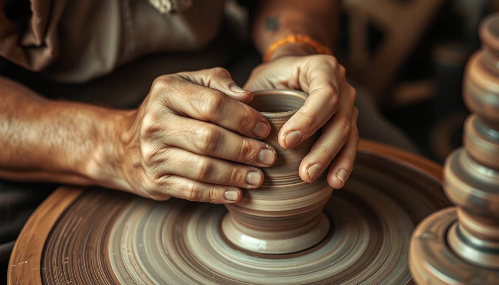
closer one (the orange beaded bracelet at 297,40, the wet clay pot at 280,190) ... wet clay pot
measured depth of the spot at 289,26 (metres) ... 0.78
distance from camera to the spot at 29,128 (metres) ... 0.63
the spot at 276,230 depth from viewpoint (metres) ... 0.56
sensor-to-spot at 215,107 distance (metres) ... 0.51
